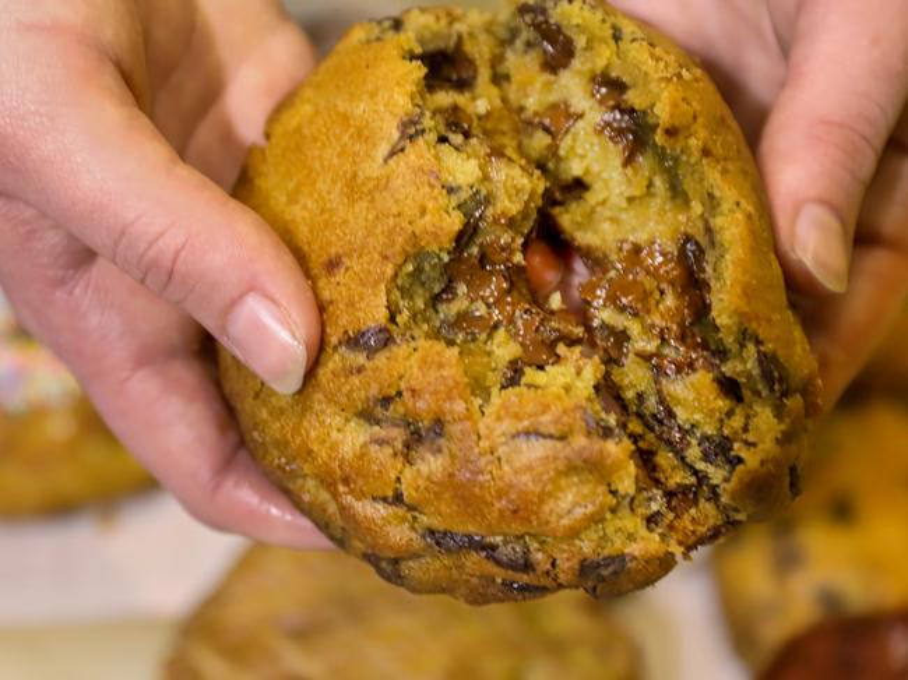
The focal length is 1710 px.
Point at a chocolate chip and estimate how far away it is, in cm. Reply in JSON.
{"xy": [484, 548], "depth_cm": 24.8}
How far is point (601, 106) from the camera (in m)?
0.263
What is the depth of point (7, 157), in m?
0.257
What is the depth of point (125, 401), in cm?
30.3
